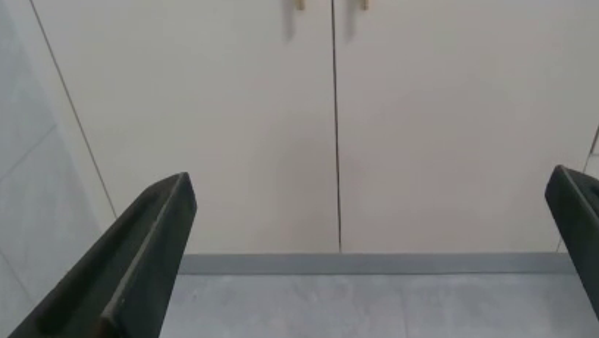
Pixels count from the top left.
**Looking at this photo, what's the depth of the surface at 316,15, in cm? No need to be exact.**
around 66 cm

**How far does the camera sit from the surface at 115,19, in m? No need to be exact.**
around 0.68 m

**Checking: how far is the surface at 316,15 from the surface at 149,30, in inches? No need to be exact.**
around 9 in

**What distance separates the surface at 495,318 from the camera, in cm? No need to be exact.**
around 88 cm

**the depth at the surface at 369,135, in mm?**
around 754 mm

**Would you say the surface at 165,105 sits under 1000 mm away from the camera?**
yes

